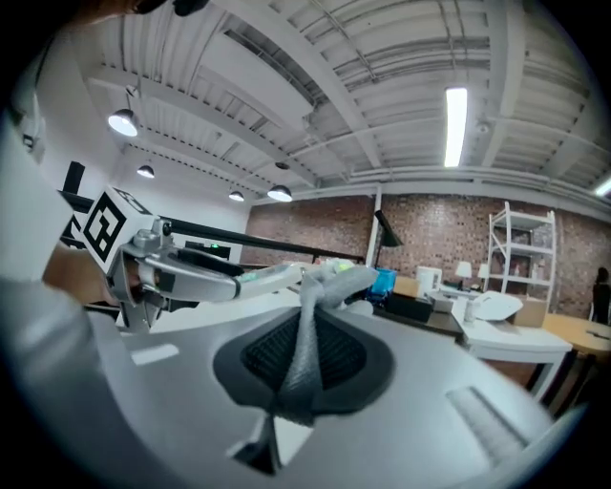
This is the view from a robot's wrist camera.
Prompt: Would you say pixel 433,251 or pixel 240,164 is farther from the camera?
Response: pixel 240,164

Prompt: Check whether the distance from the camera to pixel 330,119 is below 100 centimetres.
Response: no

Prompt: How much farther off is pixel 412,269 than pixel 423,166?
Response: approximately 34 centimetres

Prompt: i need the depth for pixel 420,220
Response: approximately 228 centimetres

